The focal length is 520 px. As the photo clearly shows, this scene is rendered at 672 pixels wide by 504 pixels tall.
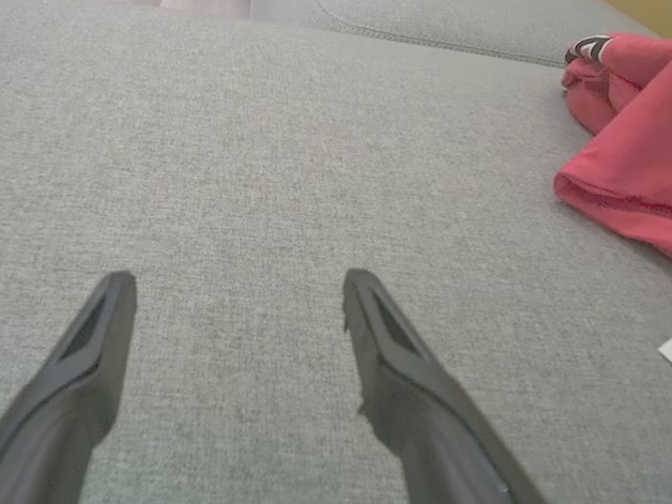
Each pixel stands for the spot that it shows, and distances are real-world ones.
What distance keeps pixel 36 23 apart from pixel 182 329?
0.832 feet

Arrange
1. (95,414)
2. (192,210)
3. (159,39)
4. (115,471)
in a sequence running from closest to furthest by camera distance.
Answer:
(95,414) → (115,471) → (192,210) → (159,39)

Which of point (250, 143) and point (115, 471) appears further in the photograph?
point (250, 143)

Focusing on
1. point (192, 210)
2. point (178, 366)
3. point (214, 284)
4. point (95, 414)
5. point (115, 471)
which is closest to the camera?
point (95, 414)

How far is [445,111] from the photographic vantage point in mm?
302

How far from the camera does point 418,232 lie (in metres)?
0.213

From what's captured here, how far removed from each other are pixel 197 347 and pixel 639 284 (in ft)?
0.576

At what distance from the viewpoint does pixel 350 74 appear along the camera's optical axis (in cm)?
31.9

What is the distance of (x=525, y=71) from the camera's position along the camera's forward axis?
0.401m

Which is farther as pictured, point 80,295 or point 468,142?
point 468,142

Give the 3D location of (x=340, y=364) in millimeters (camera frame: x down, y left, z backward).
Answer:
(34, -1, -162)

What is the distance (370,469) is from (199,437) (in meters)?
0.046

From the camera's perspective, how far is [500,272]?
20.8 centimetres

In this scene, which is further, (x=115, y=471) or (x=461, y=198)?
(x=461, y=198)

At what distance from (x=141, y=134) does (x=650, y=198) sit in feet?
0.712

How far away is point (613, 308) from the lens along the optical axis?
0.212 m

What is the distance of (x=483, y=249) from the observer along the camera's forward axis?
0.709ft

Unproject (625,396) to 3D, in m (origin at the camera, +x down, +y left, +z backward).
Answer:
(0.046, -0.091, -0.185)

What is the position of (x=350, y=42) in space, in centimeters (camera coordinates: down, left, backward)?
(-14.7, -1.0, -37.1)

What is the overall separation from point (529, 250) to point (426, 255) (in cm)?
4.6

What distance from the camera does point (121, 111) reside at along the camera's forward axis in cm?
22.6

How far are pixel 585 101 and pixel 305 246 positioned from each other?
21.2 centimetres

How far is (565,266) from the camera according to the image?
0.727ft
